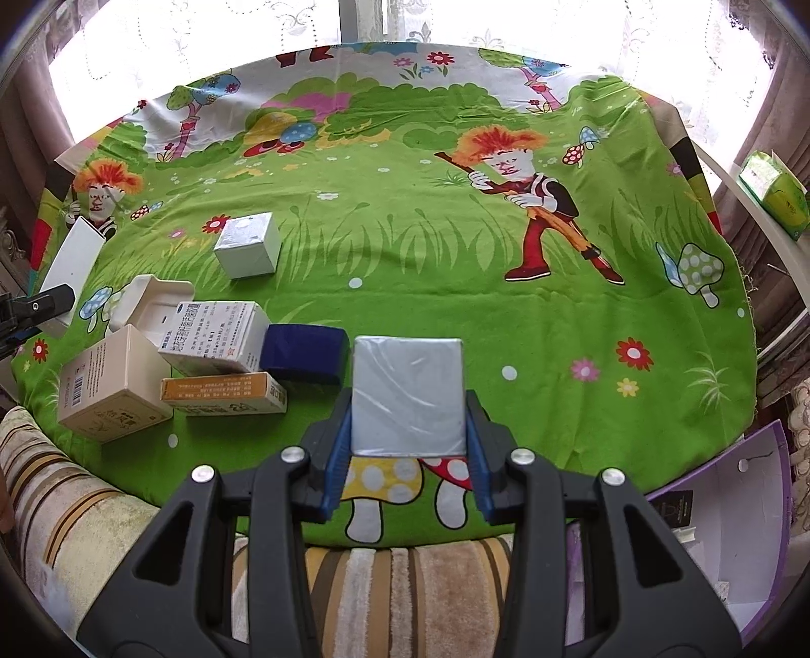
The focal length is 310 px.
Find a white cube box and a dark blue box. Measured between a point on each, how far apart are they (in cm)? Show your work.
White cube box: at (248, 245), depth ≈ 20.6 cm
Dark blue box: at (304, 352), depth ≈ 16.7 cm
Offset across the image ≈ 9.4 cm
Depth offset = 20.6 - 16.7 = 3.9 cm
Straight-line distance = √(offset across the image² + depth offset²) = √(9.4² + 3.9²) = 10.2 cm
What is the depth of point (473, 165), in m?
0.328
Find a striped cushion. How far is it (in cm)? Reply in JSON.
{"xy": [395, 582], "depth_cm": 9.2}
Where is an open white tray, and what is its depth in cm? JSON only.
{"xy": [152, 301], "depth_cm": 21.1}
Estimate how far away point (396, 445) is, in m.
0.097
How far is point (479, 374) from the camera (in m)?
0.184
